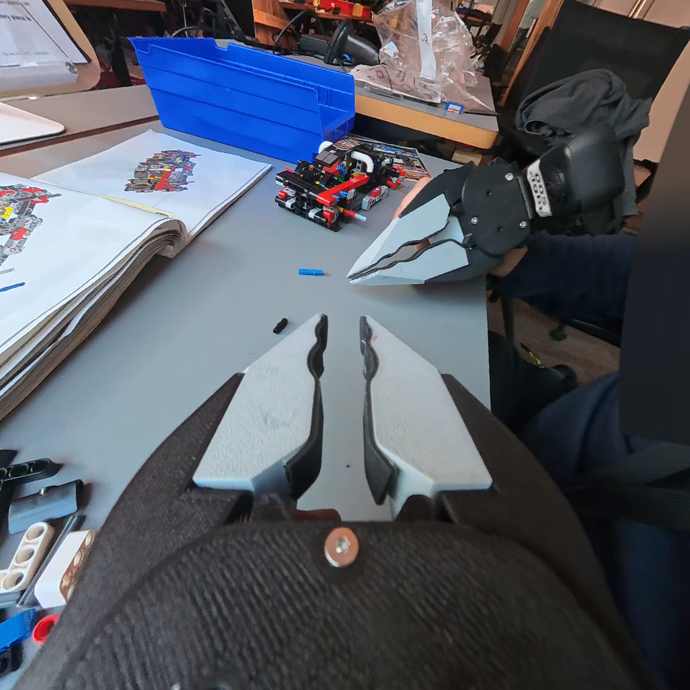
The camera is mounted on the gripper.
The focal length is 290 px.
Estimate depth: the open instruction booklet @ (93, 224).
Estimated at 9.5 inches.

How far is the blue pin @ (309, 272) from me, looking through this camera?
Roughly 11.3 inches.

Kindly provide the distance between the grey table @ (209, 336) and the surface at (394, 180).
Best guess: 15.4 inches.

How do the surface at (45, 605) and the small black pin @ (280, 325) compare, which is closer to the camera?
Closer: the surface at (45, 605)

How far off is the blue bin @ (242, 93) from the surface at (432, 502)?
Around 21.8 inches, point to point.

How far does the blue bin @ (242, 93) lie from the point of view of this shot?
About 16.4 inches.

